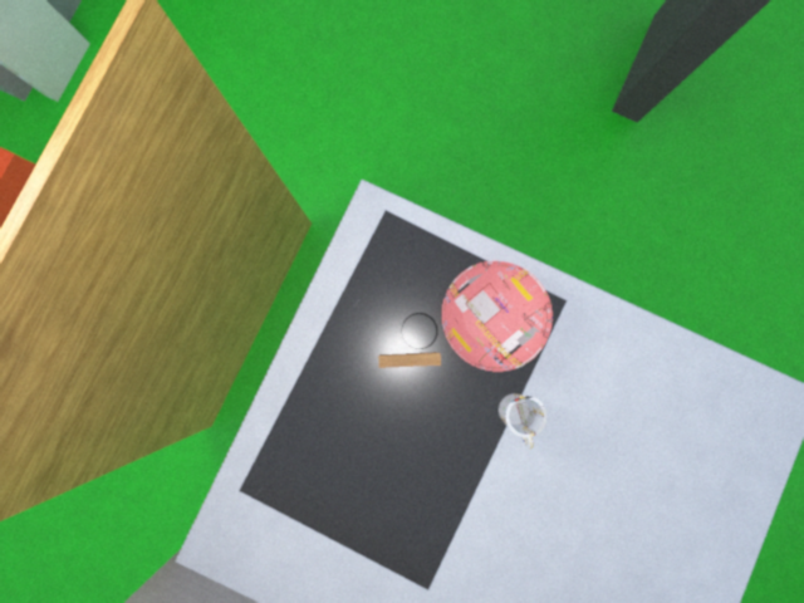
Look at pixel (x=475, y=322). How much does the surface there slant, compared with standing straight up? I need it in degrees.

90°.

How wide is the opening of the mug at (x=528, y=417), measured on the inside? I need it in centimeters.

6.1 centimeters.

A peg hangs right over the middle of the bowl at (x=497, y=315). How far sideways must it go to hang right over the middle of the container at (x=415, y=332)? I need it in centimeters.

14.1 centimeters.

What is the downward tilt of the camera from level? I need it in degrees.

85°.

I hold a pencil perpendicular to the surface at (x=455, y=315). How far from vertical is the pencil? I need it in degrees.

38°.

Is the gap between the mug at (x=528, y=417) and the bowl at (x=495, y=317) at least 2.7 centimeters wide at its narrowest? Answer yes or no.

Yes.

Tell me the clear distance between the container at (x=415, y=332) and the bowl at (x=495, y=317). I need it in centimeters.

1.6 centimeters.

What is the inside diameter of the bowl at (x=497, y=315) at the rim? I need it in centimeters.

19.7 centimeters.

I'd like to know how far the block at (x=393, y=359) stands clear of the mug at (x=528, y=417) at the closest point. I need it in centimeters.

13.8 centimeters.

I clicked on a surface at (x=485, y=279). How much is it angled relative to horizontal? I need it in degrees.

39°.

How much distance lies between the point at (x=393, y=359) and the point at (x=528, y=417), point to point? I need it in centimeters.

29.0 centimeters.

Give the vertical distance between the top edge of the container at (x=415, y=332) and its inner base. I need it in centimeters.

2.6 centimeters.

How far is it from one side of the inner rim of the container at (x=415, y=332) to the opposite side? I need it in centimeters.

6.8 centimeters.

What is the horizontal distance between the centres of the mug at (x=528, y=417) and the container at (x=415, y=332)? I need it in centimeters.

23.5 centimeters.

